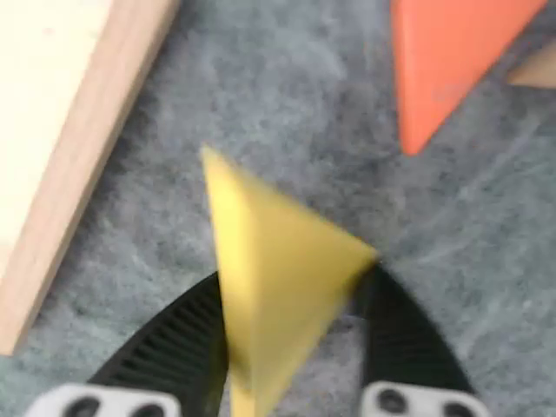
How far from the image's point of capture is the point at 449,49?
87 mm

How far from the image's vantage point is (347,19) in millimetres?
91

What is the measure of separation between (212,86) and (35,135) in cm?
4.7

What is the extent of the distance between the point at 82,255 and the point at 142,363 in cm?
5.0

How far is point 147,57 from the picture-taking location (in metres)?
0.091

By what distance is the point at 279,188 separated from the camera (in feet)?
0.358

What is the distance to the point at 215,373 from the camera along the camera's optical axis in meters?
0.090

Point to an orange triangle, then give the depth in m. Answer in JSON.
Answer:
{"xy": [446, 53], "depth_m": 0.087}

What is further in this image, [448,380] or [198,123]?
[198,123]

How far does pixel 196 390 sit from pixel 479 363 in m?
0.106

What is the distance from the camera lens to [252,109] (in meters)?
0.100

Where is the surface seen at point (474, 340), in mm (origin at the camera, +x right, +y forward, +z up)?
(67, 132, -46)

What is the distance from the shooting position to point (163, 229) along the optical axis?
115 mm

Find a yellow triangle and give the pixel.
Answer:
[278, 261]

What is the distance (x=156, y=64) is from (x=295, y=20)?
0.114ft

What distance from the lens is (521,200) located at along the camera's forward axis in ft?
0.362

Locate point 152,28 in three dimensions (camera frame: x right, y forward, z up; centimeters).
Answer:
(-2.7, 8.7, 3.8)

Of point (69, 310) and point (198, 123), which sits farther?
point (69, 310)

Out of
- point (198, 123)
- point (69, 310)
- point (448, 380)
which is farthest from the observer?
point (69, 310)
